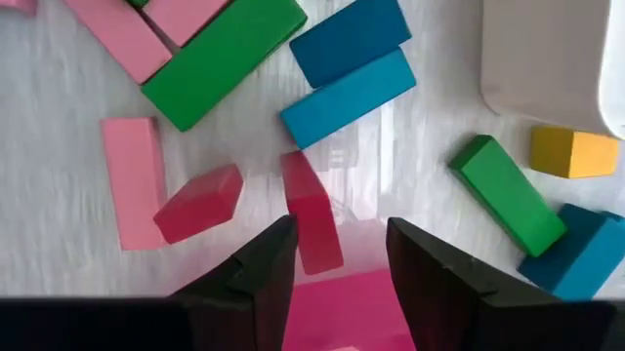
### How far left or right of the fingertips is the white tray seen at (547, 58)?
95 millimetres right, approximately.

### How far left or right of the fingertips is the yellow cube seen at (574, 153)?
141 millimetres right, approximately.

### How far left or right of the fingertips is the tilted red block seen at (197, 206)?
59 millimetres left, approximately.

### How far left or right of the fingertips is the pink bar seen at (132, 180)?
110 millimetres left, approximately.

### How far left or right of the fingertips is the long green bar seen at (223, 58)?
57 millimetres left, approximately.

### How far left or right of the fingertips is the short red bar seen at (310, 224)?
11 millimetres left, approximately.

